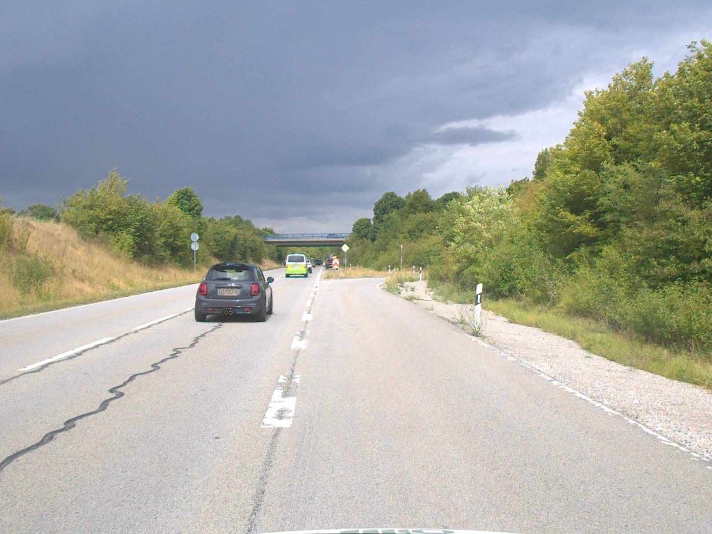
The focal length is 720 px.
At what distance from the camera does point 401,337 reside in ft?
45.6

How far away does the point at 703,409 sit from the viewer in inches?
312

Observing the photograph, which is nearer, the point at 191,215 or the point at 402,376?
the point at 402,376

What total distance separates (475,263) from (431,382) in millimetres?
23843

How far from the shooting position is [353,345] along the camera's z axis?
1250 cm

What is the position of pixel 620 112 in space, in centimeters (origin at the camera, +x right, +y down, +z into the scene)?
(811, -450, 2194)

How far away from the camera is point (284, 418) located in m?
6.84

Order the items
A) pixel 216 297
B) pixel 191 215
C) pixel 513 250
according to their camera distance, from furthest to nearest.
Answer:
pixel 191 215 → pixel 513 250 → pixel 216 297

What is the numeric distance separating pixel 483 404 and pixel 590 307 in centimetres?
1232

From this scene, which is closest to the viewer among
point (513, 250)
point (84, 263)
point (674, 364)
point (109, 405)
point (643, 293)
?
point (109, 405)

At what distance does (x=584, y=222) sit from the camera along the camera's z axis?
70.9ft

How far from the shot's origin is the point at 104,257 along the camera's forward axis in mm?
44511

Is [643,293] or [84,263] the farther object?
[84,263]

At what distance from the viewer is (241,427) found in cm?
642

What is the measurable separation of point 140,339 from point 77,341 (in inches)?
43.0

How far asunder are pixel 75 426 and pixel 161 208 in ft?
187

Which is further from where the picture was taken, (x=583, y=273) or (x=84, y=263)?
(x=84, y=263)

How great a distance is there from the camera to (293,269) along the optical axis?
61573 mm

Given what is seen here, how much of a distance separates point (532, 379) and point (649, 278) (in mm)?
8912

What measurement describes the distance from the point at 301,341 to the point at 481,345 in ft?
10.6

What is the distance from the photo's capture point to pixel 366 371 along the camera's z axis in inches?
385

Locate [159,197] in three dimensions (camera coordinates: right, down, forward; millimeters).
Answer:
(-18149, -6126, 66544)

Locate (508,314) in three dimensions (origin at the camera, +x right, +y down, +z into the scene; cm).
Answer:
(478, 144, 2254)
